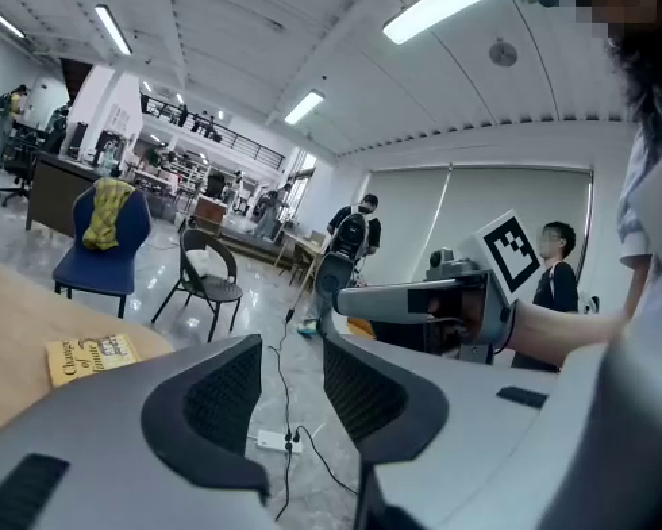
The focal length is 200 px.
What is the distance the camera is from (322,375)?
1530mm

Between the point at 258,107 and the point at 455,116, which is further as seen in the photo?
the point at 258,107

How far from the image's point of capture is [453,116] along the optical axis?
1.966 meters

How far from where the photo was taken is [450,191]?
7.867 ft

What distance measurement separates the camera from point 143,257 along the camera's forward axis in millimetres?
1624

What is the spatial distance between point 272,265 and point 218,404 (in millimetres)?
4053

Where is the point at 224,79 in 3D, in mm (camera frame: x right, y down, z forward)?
(-1635, -3081, 2227)

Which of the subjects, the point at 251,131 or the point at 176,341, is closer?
the point at 176,341

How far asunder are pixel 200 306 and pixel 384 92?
121.35 inches

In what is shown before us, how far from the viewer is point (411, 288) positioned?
0.161 m

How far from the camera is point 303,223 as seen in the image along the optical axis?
453.5 cm

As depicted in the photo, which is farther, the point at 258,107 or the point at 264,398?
the point at 258,107

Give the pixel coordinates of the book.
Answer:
(89, 357)

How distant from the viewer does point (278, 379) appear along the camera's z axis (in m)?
1.268

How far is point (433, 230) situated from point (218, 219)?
3570 millimetres

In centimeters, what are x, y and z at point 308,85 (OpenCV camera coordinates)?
(-20.2, -243.5, 215.1)

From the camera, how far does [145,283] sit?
1.308 metres

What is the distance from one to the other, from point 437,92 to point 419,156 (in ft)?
3.463
